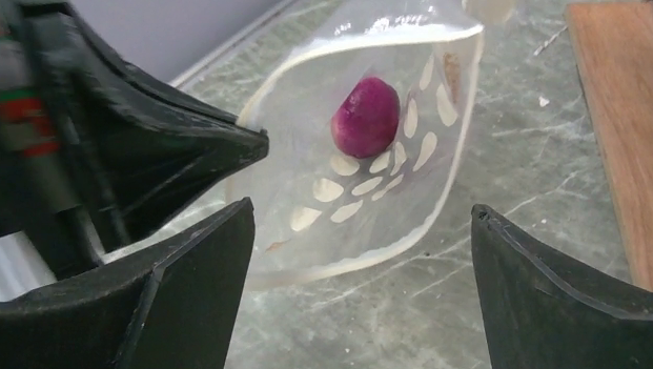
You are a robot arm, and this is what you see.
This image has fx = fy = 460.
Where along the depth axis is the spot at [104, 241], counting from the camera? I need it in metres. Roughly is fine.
0.19 metres
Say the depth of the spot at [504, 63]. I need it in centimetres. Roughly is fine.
49 centimetres
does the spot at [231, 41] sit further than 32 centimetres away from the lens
yes
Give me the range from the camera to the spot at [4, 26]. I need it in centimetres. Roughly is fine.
13 centimetres
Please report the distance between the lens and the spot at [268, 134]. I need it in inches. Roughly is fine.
9 inches
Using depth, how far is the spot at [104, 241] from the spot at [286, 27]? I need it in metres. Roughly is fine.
0.45 metres
